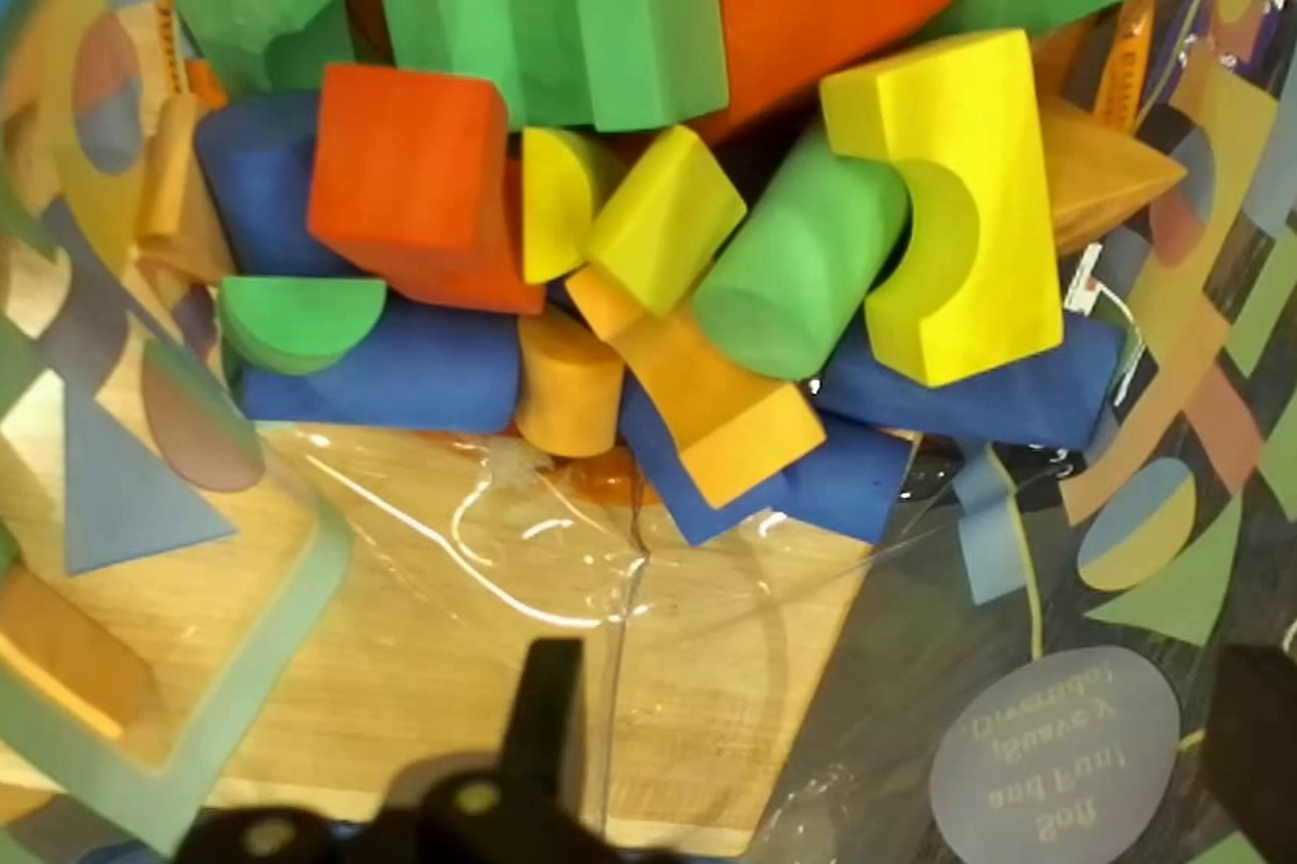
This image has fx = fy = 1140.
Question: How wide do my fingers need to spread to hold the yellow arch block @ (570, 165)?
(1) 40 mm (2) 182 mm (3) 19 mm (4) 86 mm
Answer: (3) 19 mm

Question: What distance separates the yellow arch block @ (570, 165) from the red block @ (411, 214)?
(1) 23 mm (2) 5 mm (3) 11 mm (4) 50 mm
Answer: (4) 50 mm

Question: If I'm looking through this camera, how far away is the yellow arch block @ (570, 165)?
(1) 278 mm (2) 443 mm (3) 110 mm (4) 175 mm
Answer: (1) 278 mm

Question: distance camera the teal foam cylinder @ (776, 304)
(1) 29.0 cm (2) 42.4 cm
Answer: (1) 29.0 cm

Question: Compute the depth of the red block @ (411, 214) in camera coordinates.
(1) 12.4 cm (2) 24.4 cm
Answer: (2) 24.4 cm

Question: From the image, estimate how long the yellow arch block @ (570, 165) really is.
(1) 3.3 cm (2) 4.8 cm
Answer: (1) 3.3 cm

